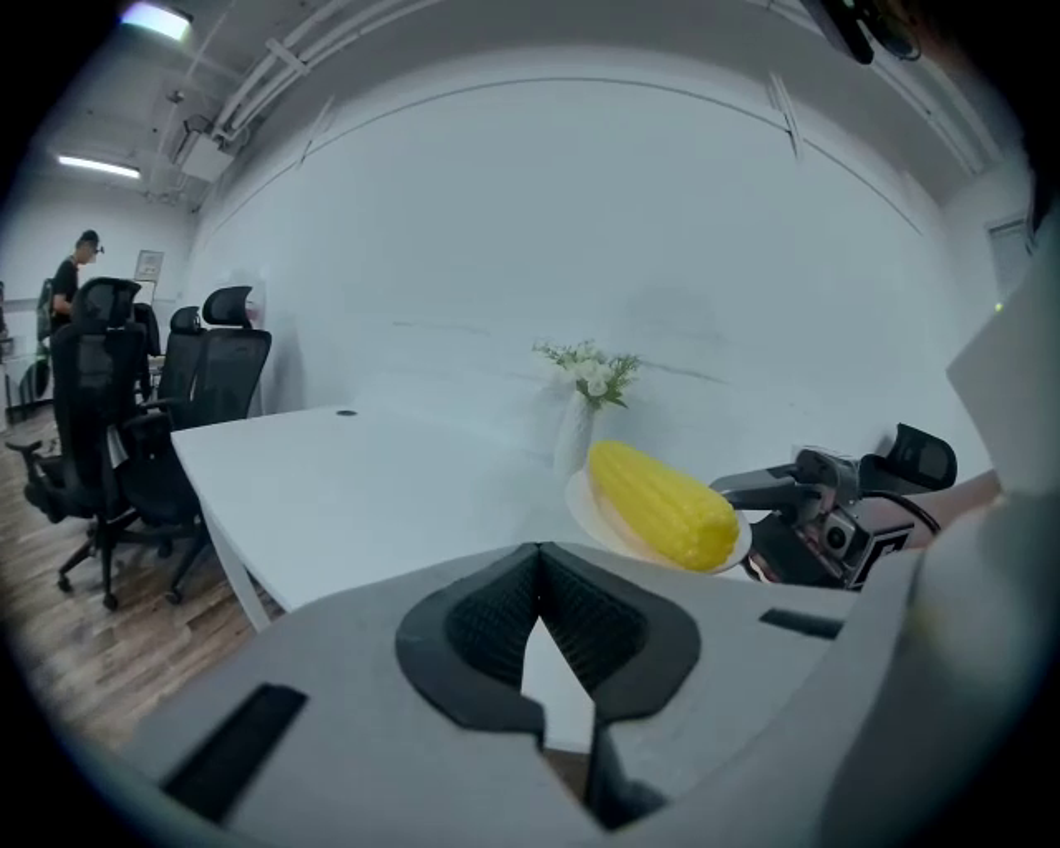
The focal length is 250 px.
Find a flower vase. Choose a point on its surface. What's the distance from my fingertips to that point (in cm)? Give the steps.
Where the fingertips would meet: at (549, 537), depth ≈ 11.0 cm
Flower vase: at (575, 431), depth ≈ 53.3 cm
Forward = object depth − fingertip depth = 53.3 − 11.0 = 42.3 cm
Right of the fingertips ≈ 8.4 cm
Down from the fingertips ≈ -3.4 cm
Distance = √(forward² + right² + down²) = √(42.3² + 8.4² + (-3.4)²) = 43.3 cm
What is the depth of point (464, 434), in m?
0.756
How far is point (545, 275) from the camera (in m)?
0.637
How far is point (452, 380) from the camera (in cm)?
74.0
